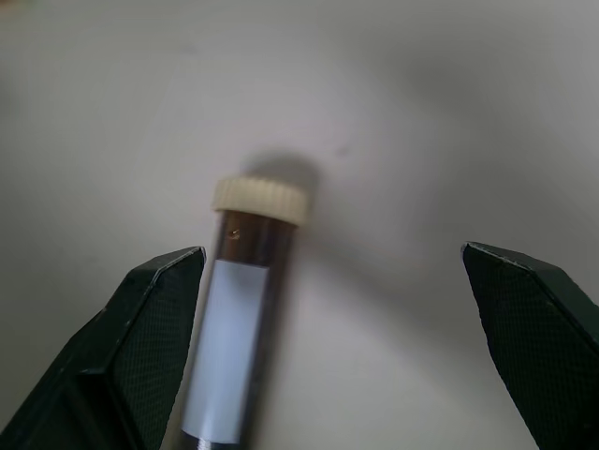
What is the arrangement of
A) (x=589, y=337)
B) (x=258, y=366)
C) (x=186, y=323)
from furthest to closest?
(x=258, y=366) → (x=186, y=323) → (x=589, y=337)

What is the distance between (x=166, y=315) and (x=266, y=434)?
0.289 feet

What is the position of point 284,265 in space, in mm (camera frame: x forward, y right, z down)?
(145, -4, 16)

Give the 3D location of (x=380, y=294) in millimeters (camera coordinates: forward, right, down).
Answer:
(135, 31, 26)

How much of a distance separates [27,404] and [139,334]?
0.058 feet

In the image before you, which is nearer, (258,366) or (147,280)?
(147,280)

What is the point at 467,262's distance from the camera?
98 mm

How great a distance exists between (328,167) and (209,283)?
0.216 feet

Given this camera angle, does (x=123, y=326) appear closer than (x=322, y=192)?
Yes

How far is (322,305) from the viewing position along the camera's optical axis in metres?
0.141

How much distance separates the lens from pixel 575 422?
0.203 ft

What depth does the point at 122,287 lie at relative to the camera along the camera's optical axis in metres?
0.070

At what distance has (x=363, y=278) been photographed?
13.9 cm

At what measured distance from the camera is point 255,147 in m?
0.157

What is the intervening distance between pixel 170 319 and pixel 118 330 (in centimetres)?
1.7

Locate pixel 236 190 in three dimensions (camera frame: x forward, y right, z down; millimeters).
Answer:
(135, -21, -12)

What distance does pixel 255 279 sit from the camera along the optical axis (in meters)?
0.130

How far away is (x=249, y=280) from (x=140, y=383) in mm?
67

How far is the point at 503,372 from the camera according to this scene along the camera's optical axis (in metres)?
0.083

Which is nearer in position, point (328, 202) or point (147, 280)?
point (147, 280)

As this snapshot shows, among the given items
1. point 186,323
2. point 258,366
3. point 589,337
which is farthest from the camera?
point 258,366

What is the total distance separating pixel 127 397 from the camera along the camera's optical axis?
60 millimetres

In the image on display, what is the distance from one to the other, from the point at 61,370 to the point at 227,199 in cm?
8.7
